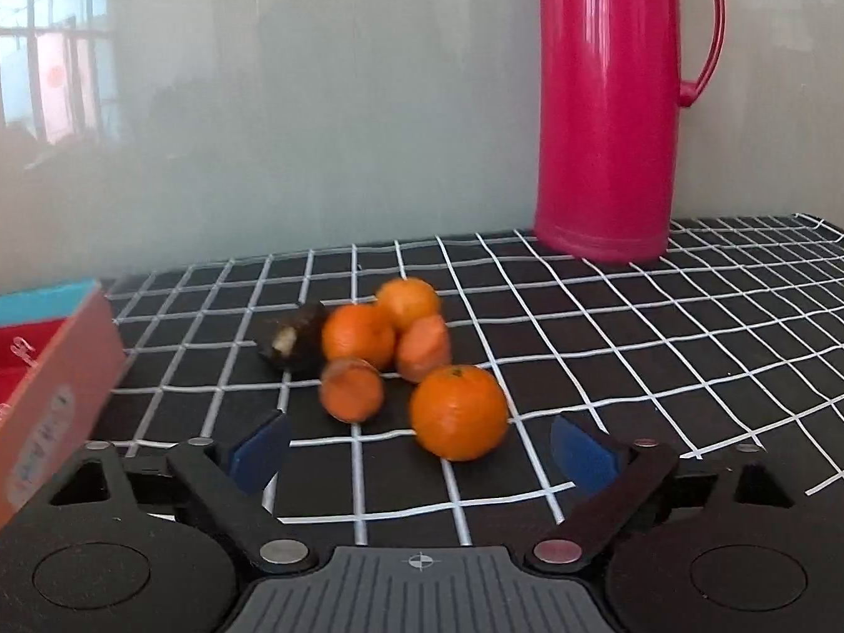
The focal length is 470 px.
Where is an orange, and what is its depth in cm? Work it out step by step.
Pixel: (458, 410)
Edge pixels: (410, 420), (507, 406)
Span in pixels = √((507 − 410)² + (420 − 406)²) = 98 px
Real span ≈ 4.1 cm
Depth = focal length × real span ÷ span in pixels = 470 × 4.1 ÷ 98 = 19.7 cm
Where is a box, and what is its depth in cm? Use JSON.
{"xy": [41, 387], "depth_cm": 16.0}
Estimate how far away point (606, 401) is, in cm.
22.5
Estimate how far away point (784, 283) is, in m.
0.334
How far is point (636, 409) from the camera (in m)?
0.218
